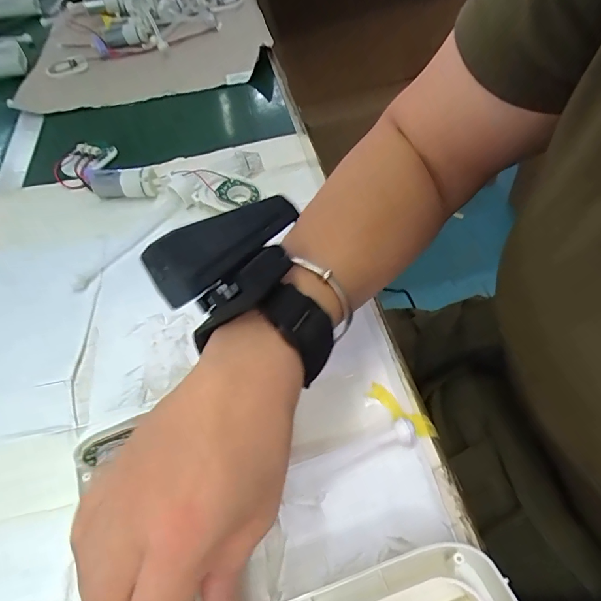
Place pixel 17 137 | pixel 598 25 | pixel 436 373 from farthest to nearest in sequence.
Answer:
pixel 17 137, pixel 436 373, pixel 598 25

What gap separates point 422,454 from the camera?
0.258 metres

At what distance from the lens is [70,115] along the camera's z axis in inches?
22.00

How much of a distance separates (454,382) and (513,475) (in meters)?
0.081

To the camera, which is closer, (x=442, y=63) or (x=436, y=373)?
(x=442, y=63)

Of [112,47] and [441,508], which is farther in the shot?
[112,47]

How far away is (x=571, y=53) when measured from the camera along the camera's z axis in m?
0.190

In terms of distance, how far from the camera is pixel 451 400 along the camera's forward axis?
0.358m

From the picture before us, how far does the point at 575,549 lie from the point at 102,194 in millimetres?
472

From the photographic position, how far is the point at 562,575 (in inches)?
10.59

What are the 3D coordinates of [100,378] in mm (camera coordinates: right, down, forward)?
(-141, 55, 307)

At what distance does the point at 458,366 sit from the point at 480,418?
0.158 ft

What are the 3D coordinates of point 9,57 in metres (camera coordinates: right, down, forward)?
(-0.453, -0.378, 0.674)

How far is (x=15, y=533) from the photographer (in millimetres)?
245

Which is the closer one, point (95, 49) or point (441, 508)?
point (441, 508)

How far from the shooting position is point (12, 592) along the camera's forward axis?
229 mm

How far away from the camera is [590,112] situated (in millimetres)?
190

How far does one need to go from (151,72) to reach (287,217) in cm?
59.4

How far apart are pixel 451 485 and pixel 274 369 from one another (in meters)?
0.138

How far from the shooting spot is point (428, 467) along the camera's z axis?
0.254 m

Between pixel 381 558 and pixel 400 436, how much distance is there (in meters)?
0.064

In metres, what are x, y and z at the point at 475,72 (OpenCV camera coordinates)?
(0.089, -0.116, 0.221)

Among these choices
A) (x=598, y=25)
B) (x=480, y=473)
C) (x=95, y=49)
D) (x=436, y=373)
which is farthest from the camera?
(x=95, y=49)
